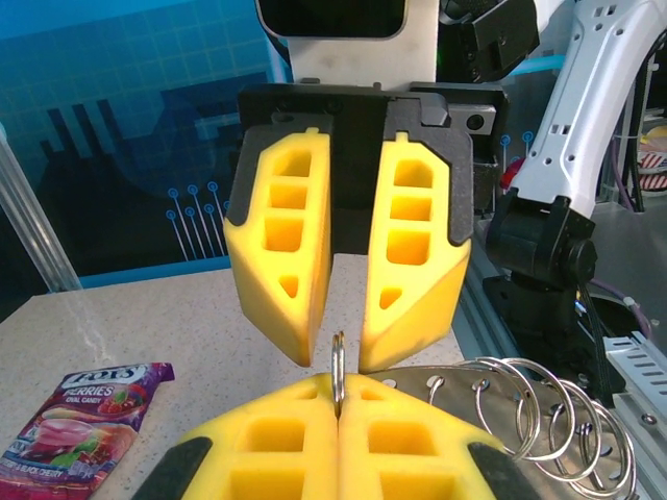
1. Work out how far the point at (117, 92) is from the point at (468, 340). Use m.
The estimated distance from the point at (468, 340) to the point at (117, 92) is 0.637 meters.
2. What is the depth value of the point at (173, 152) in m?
The camera is separated from the point at (173, 152) by 0.684 meters.
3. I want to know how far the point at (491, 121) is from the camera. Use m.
The point at (491, 121) has a depth from the camera of 0.140 meters.
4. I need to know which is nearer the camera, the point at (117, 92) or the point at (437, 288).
Of the point at (117, 92) and the point at (437, 288), the one in front from the camera's view is the point at (437, 288).
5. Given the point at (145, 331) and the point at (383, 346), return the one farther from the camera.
When the point at (145, 331) and the point at (383, 346) are compared by camera distance, the farther is the point at (145, 331).
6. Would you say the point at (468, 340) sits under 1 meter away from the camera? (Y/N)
Y
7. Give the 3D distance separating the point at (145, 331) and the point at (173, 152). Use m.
The segment joining the point at (145, 331) and the point at (173, 152) has a length of 0.303 meters.
